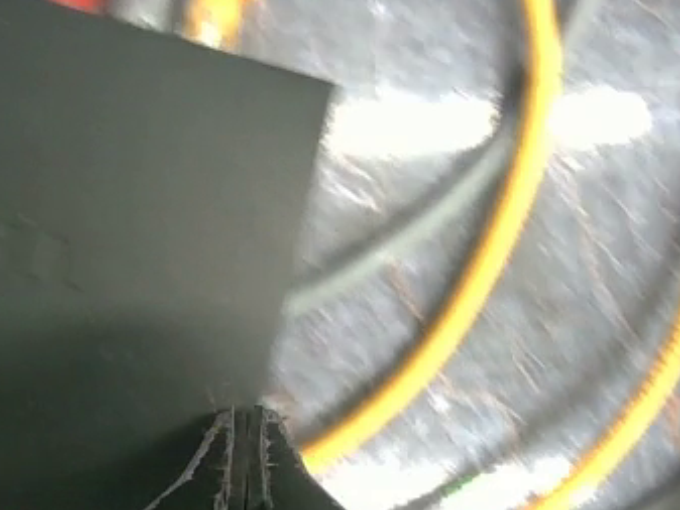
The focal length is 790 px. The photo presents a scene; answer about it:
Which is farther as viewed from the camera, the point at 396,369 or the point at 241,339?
the point at 396,369

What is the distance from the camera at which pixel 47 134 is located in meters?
0.149

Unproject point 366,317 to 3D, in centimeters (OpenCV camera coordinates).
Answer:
(0.6, 1.6, 19.6)

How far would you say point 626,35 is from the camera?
20.9cm

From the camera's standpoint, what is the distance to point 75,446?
0.146 m

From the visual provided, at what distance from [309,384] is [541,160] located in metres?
0.079

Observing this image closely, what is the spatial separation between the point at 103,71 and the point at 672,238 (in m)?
0.145

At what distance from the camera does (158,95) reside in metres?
0.154

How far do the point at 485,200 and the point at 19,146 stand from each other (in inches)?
4.37

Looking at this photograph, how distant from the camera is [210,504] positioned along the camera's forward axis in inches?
3.76

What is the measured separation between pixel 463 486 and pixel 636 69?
0.113 meters

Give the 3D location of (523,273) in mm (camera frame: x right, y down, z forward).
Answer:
(45, 5, 203)

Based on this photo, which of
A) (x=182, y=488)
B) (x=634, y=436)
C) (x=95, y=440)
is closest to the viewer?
(x=182, y=488)

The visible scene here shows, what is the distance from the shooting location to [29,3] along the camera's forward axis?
0.150 m

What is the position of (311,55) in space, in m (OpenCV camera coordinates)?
(-0.007, -0.047, 0.195)

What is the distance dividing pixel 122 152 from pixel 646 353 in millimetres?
141

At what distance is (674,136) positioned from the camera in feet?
0.692

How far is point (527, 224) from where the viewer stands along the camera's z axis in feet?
0.668

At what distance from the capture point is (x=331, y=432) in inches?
7.51

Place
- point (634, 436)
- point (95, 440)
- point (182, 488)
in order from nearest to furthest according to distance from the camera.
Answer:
point (182, 488) → point (95, 440) → point (634, 436)

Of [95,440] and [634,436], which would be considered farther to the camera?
[634,436]

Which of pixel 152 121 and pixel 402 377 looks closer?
pixel 152 121

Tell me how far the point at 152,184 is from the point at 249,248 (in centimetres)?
2.3
